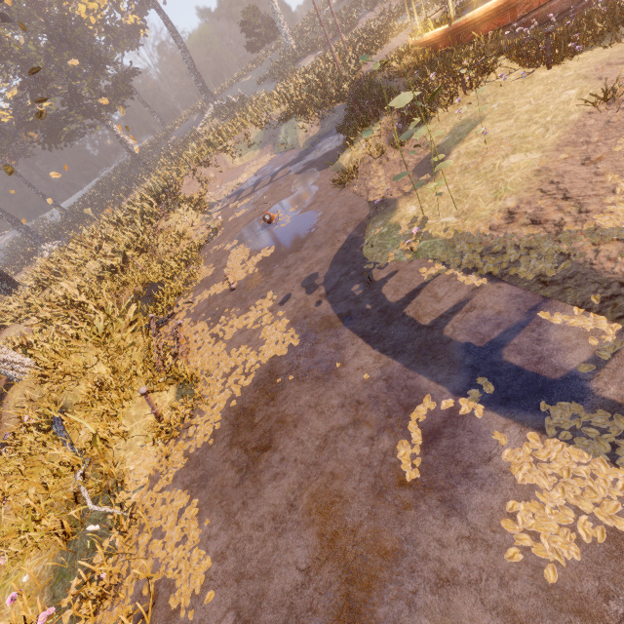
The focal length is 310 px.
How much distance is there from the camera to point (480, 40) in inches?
447

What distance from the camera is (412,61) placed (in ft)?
44.9

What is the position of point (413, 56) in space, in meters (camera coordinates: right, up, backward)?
(4.57, 11.48, -14.00)

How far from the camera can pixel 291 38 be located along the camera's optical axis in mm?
40469

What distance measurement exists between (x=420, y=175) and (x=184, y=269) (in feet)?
33.3

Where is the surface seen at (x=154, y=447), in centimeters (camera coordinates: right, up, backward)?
(-324, -278, -641)

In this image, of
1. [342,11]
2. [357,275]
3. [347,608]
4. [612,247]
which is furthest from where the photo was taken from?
[342,11]

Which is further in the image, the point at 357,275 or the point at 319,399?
the point at 357,275

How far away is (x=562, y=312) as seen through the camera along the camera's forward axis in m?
4.24

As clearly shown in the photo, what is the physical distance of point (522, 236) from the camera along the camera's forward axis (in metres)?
5.06

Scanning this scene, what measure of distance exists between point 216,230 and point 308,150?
22.9 ft

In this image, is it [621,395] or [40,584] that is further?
[40,584]

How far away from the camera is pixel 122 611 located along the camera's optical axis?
427 cm

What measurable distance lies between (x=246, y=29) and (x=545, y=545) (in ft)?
178

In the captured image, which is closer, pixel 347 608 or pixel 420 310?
pixel 347 608

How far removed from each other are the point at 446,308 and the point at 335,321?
2.13 meters

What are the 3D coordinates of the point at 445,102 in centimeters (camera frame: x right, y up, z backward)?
(403, 633, -944)

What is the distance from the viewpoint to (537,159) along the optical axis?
5984 millimetres

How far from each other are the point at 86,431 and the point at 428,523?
7.10 m

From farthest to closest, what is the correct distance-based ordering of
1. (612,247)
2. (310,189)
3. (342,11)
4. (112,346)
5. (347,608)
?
(342,11)
(310,189)
(112,346)
(612,247)
(347,608)

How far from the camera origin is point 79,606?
4.69m

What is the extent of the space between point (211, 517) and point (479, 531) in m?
3.73

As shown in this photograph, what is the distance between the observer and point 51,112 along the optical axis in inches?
1427
